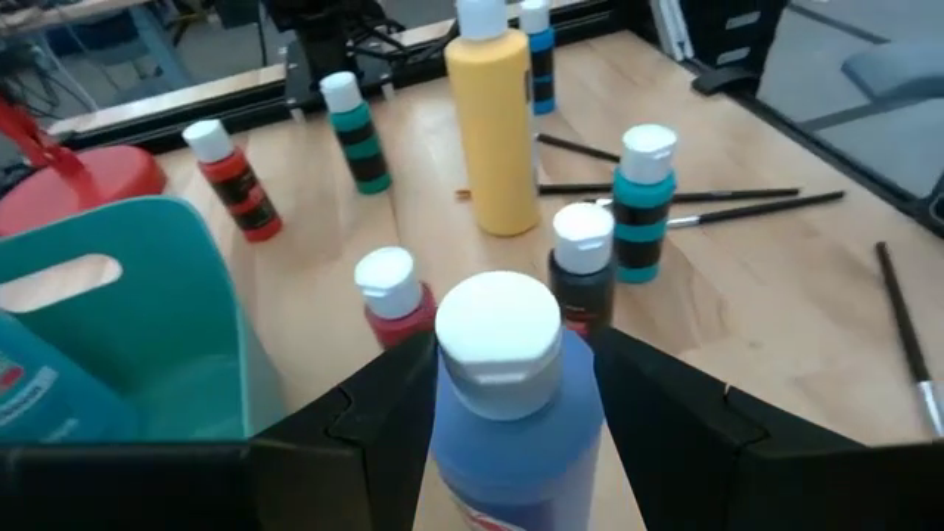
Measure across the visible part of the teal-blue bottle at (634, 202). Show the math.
True size ≈ 3.1 cm
Endpoints: (614, 202), (670, 204)
Size in the image = √((670 - 614)² + (204 - 202)²) = 56 px
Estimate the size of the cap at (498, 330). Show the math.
True size ≈ 3.3 cm
Endpoints: (498, 272), (498, 419)
Size in the image = 419 - 272 = 147 px
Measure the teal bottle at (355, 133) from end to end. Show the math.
True size ≈ 10.0 cm
Endpoints: (335, 72), (375, 191)
Size in the image = √((375 - 335)² + (191 - 72)²) = 126 px
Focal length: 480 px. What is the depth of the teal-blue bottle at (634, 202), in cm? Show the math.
Distance from the camera = focal length · true size / size in the image = 480 · 3.1 / 56 = 26.6 cm
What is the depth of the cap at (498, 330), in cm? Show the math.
Distance from the camera = focal length · true size / size in the image = 480 · 3.3 / 147 = 10.8 cm
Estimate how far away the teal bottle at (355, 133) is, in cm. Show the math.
Distance from the camera = focal length · true size / size in the image = 480 · 10.0 / 126 = 38.1 cm
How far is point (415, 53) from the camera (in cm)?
57.4
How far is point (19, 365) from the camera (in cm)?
21.7
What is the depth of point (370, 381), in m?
0.08
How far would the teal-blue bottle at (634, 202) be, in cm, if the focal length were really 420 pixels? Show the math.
Distance from the camera = focal length · true size / size in the image = 420 · 3.1 / 56 = 23.2 cm
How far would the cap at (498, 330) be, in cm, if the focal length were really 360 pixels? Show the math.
Distance from the camera = focal length · true size / size in the image = 360 · 3.3 / 147 = 8.1 cm
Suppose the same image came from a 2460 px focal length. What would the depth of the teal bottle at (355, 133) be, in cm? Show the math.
Distance from the camera = focal length · true size / size in the image = 2460 · 10.0 / 126 = 195.2 cm
